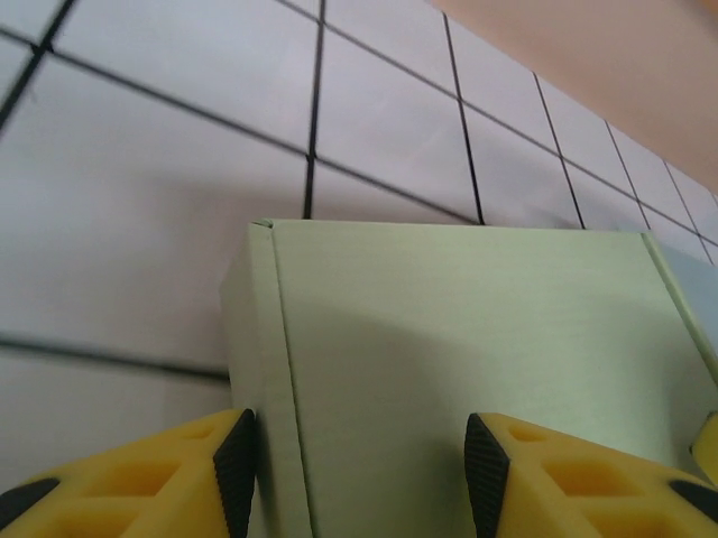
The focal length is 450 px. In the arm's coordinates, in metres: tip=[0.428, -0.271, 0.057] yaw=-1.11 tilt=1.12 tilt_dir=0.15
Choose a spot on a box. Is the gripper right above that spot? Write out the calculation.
Box: at (375, 333)
Where the gripper would land: (363, 432)
Error right in the picture ≈ -0.001 m
Error up in the picture ≈ 0.021 m
Picture right, in the arm's axes = (cos(yaw), sin(yaw)) = (cos(-1.11), sin(-1.11)) = (0.445, -0.896)
Picture up, in the arm's axes = (-sin(yaw), cos(yaw)) = (0.896, 0.445)
Move = error right × picture right + error up × picture up = -0.001 × (0.445, -0.896) + 0.021 × (0.896, 0.445) = (0.018, 0.010) m
Target = tip + move = (0.428, -0.271) + (0.018, 0.010) = (0.446, -0.261) m
Distance to move = √(0.018² + 0.010²) = 0.021 m
Lined up (within 0.02 m)? 0.021 ≥ 0.02, so no
